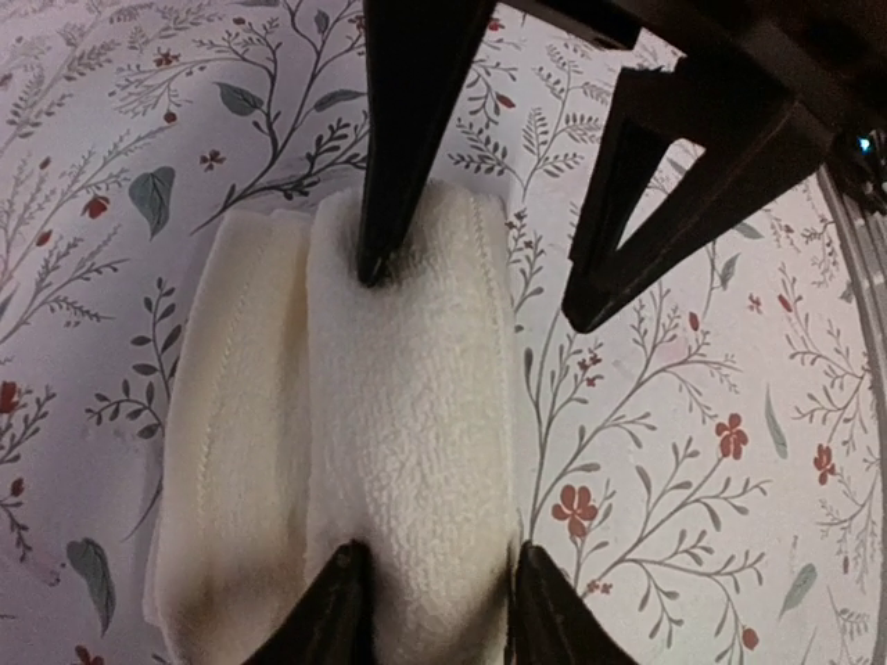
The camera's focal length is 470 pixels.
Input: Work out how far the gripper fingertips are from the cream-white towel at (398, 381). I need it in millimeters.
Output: 42 millimeters
